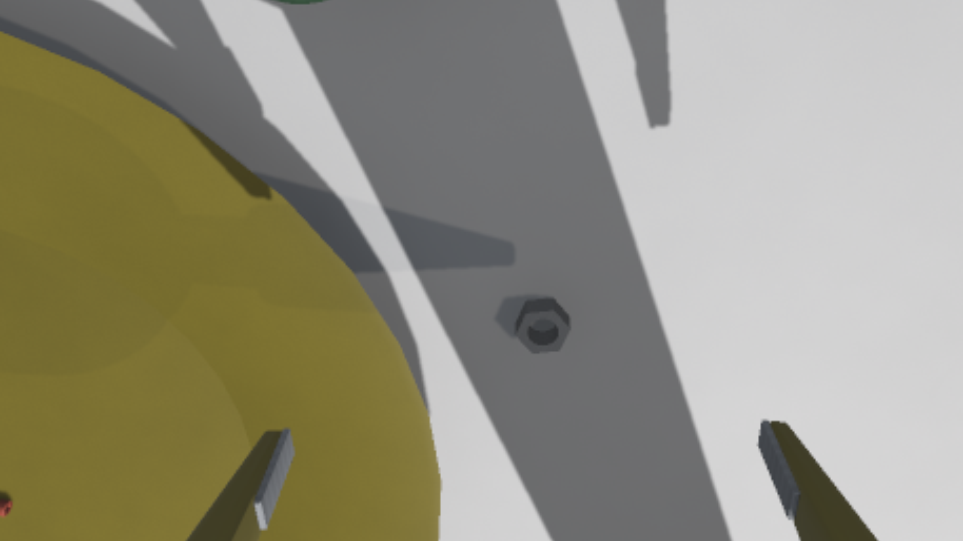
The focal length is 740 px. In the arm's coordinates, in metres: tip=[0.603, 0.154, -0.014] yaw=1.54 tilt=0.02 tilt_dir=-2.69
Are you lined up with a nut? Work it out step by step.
Nut: pixel (542, 337)
Where the gripper would land: (526, 279)
Error right in the picture ≈ 0.005 m
Error up in the picture ≈ -0.017 m
Picture right, in the arm's axes = (cos(yaw), sin(yaw)) = (cos(1.54), sin(1.54)) = (0.031, 1.000)
Picture up, in the arm's axes = (-sin(yaw), cos(yaw)) = (-1.000, 0.031)
Move = error right × picture right + error up × picture up = 0.005 × (0.031, 1.000) + (-0.017) × (-1.000, 0.031) = (0.017, 0.004) m
Goal = tip + move = (0.603, 0.154) + (0.017, 0.004) = (0.620, 0.158) m
Length of the move = √(0.017² + 0.004²) = 0.017 m
Lined up (within 0.02 m)? 0.017 < 0.02, so yes
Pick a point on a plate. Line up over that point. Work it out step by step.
Plate: pixel (100, 390)
Where the gripper would land: (526, 279)
Error right in the picture ≈ -0.120 m
Error up in the picture ≈ -0.032 m
Picture right, in the arm's axes = (cos(yaw), sin(yaw)) = (cos(1.54), sin(1.54)) = (0.031, 1.000)
Picture up, in the arm's axes = (-sin(yaw), cos(yaw)) = (-1.000, 0.031)
Move = error right × picture right + error up × picture up = -0.120 × (0.031, 1.000) + (-0.032) × (-1.000, 0.031) = (0.028, -0.121) m
Goal = tip + move = (0.603, 0.154) + (0.028, -0.121) = (0.631, 0.033) m
Length of the move = √(0.028² + (-0.121)²) = 0.124 m
Lined up before moving (within 0.02 m)? 0.124 ≥ 0.02, so no
